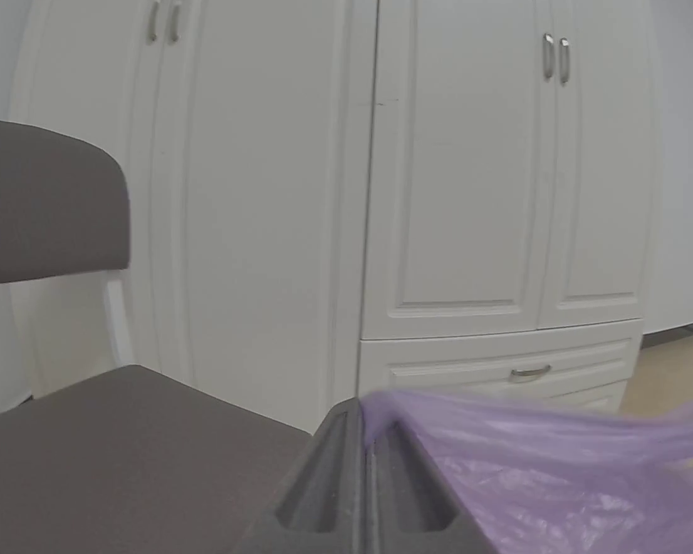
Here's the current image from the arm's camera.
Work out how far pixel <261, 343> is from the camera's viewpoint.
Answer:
Around 61.3 cm
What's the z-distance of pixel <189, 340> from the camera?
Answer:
Around 60.0 cm
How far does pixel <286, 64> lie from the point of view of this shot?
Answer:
Around 49.4 cm
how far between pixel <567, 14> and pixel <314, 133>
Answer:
Around 65.5 cm
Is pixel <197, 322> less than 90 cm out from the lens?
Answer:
Yes
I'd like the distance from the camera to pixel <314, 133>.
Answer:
Around 52.8 cm
